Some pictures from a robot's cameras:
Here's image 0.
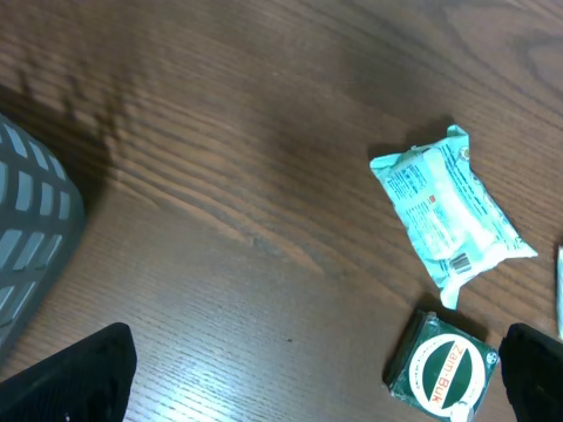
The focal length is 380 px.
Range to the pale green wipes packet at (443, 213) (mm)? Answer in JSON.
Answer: {"answer_mm": 268}
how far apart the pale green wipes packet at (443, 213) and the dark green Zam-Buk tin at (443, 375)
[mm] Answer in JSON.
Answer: {"answer_mm": 115}
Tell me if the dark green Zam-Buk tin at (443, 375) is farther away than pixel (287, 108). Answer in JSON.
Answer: {"answer": false}
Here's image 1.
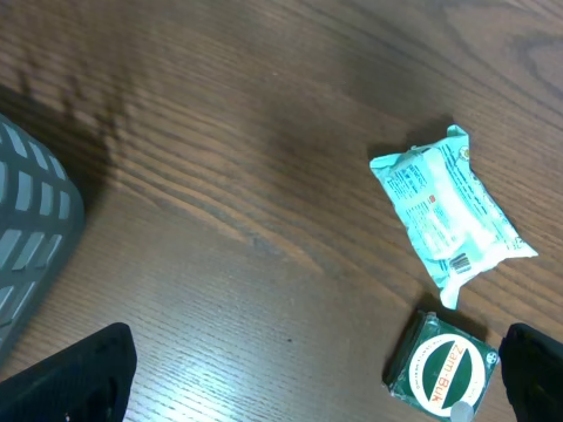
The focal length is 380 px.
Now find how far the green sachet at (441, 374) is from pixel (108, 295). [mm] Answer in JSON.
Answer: {"answer_mm": 246}
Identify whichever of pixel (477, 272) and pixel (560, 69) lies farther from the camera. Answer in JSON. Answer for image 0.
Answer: {"answer": "pixel (560, 69)"}
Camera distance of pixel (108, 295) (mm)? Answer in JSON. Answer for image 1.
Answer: {"answer_mm": 289}
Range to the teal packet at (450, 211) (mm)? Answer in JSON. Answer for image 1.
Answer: {"answer_mm": 266}
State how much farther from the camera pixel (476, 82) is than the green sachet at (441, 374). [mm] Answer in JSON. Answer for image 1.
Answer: {"answer_mm": 59}
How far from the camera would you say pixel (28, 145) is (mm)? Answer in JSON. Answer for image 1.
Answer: {"answer_mm": 221}
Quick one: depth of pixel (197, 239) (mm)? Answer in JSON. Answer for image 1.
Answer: {"answer_mm": 295}
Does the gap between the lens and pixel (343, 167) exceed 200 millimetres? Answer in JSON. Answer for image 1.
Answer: {"answer": true}
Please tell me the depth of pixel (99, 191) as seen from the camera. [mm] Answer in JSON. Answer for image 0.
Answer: {"answer_mm": 300}
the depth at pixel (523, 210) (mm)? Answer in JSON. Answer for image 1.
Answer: {"answer_mm": 301}
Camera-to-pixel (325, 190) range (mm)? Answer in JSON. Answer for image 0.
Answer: {"answer_mm": 302}
